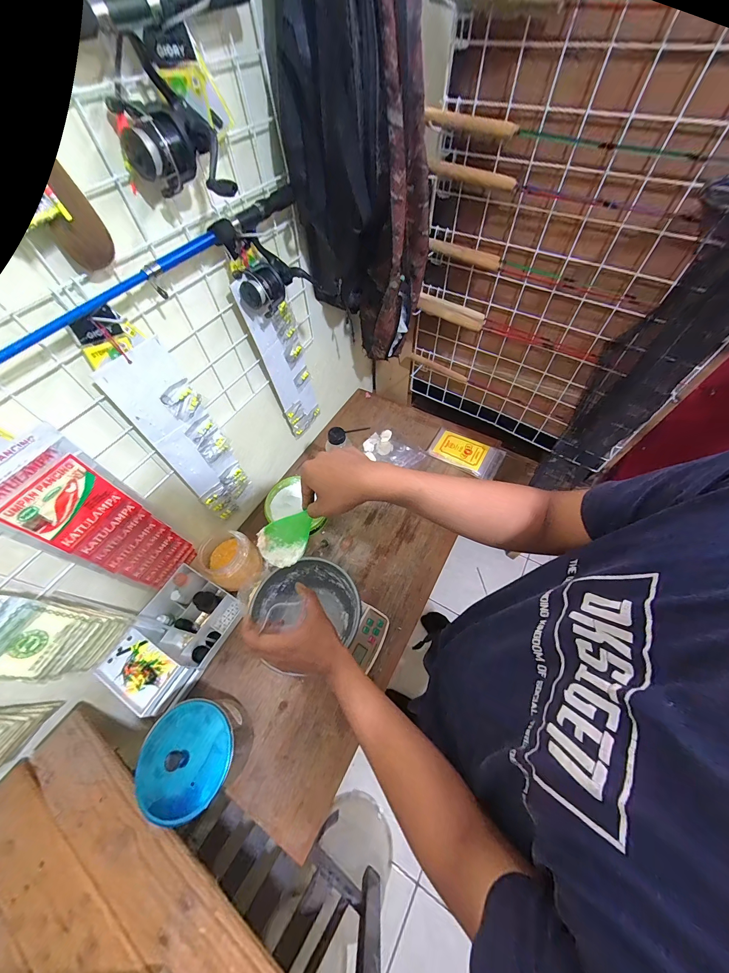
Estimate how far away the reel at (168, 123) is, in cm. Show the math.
Opposite edges: (117, 45), (237, 191)
Actual size ~ 19.8 cm
Size in pixels = sqrt((237 - 117)**2 + (191 - 45)**2) = 189 px
Focal length ~ 320 px
Depth = focal length * actual size / size in pixels = 320 * 19.8 / 189 = 33.5 cm
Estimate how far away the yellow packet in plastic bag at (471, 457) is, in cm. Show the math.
Opposite edges: (432, 442), (499, 467)
Actual size ~ 20.5 cm
Size in pixels = sqrt((499 - 432)**2 + (467 - 442)**2) = 72 px
Depth = focal length * actual size / size in pixels = 320 * 20.5 / 72 = 91.1 cm
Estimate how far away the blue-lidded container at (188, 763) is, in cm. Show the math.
Opposite edges: (188, 699), (188, 823)
Actual size ~ 20.3 cm
Size in pixels = 823 - 699 = 124 px
Depth = focal length * actual size / size in pixels = 320 * 20.3 / 124 = 52.4 cm
